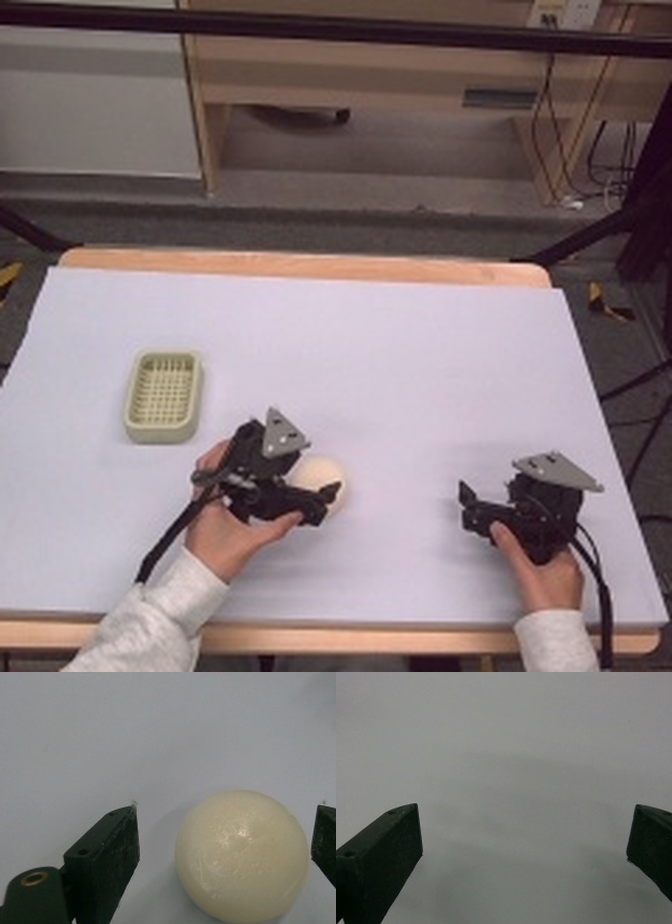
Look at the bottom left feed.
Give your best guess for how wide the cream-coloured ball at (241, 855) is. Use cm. 6.3 cm
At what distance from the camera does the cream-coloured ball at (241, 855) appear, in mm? 110 mm
